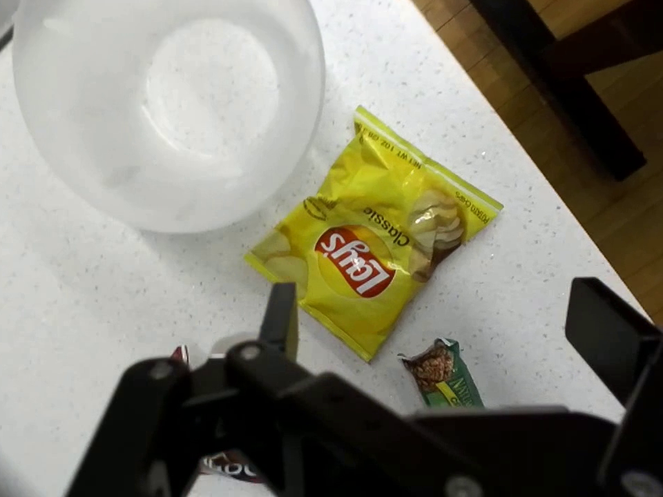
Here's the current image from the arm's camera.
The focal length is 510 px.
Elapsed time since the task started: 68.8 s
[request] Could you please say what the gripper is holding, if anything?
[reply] Nothing, as far as I can see
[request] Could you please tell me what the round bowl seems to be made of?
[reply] Translucent plastic
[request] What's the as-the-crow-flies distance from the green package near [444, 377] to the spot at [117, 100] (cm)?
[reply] 33.2 centimetres.
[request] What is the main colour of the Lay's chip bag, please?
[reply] Yellow
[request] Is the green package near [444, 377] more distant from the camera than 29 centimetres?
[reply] Yes.
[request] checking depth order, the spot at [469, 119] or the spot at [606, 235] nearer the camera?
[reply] The spot at [469, 119].
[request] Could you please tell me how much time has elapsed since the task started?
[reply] 68.8 s
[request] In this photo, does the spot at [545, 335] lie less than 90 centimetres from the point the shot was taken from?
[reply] Yes.
